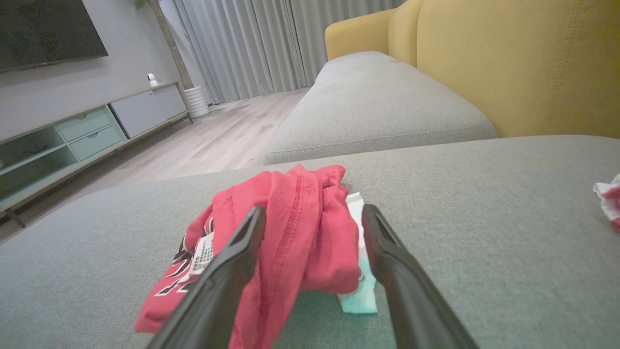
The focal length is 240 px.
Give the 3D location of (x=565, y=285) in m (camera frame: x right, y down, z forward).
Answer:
(0.167, 0.060, 0.148)

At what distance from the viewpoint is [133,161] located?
2.027 metres

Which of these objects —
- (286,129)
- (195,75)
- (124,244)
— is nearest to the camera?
(124,244)

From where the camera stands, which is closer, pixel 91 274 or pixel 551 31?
pixel 91 274

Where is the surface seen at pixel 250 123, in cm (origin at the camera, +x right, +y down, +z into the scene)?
(-58.1, -67.6, 229.9)

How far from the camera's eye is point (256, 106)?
9.590ft

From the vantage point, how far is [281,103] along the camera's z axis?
282.8 centimetres

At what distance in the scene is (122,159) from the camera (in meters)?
2.160

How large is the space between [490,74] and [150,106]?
2.708m

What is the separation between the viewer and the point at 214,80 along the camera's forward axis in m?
3.661

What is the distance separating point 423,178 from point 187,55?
13.697 feet

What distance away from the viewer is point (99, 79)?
213.5 cm

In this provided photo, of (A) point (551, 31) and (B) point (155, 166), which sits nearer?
(A) point (551, 31)

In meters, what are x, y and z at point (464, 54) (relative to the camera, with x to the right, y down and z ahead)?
(0.459, -0.416, 0.695)

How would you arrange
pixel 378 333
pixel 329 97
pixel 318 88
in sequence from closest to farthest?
1. pixel 378 333
2. pixel 329 97
3. pixel 318 88

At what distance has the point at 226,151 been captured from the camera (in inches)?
67.91

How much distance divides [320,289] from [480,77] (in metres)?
0.740

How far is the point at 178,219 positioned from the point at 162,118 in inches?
104.94

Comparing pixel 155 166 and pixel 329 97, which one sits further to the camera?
pixel 155 166

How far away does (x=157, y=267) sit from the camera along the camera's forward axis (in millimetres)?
238

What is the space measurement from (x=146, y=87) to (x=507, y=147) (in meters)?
3.307

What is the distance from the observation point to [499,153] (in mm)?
307

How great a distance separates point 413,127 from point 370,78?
1.772 feet
